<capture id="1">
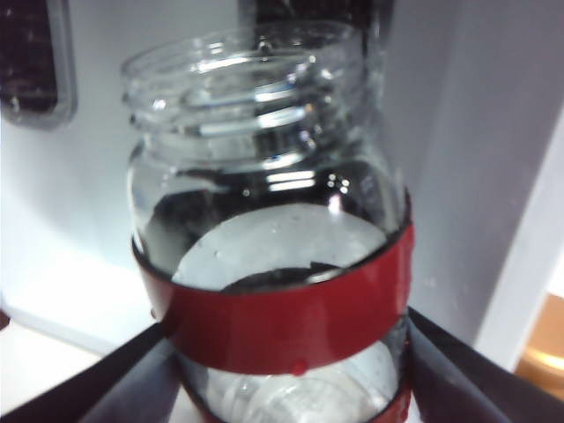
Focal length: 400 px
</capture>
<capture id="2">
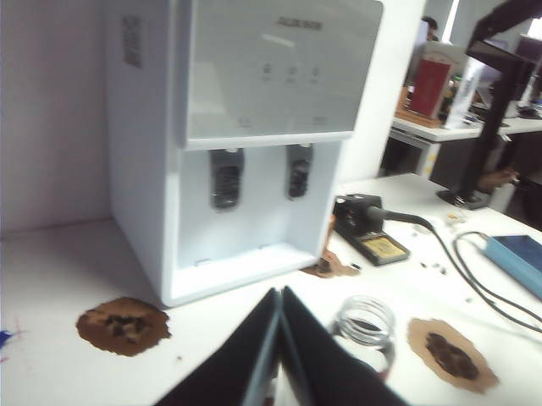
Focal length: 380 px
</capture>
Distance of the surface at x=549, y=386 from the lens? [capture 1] Around 13.3 cm
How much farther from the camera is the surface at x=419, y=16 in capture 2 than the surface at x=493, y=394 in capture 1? 73.4 cm
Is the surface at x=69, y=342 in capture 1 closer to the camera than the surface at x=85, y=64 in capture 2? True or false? True
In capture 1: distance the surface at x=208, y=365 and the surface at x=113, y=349 Around 14.6 cm
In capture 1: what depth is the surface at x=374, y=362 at Around 7.9 cm
